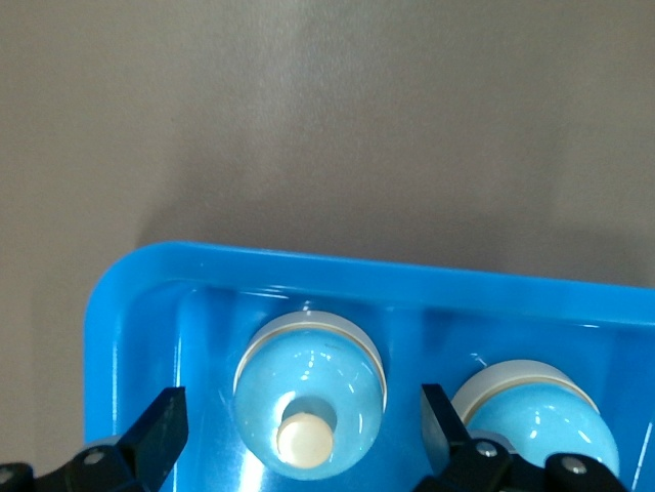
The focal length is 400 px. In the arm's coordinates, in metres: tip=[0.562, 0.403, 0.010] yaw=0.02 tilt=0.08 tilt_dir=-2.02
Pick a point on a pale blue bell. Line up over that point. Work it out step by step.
Pale blue bell: at (309, 384)
Spot straight below the gripper: (303, 391)
Offset right in the picture: about 0.005 m
Offset up in the picture: about 0.019 m
Picture right, in the arm's axes = (cos(yaw), sin(yaw)) = (cos(0.02), sin(0.02)) = (1.000, 0.020)
Picture up, in the arm's axes = (-sin(yaw), cos(yaw)) = (-0.020, 1.000)
Move = offset right * picture right + offset up * picture up = 0.005 * (1.000, 0.020) + 0.019 * (-0.020, 1.000) = (0.005, 0.019) m
New position = tip + move = (0.562, 0.403) + (0.005, 0.019) = (0.567, 0.422) m
Distance to move = sqrt(0.005^2 + 0.019^2) = 0.01965 m
Lined up before the move (within 0.02 m)? 0.01965 < 0.02, so yes
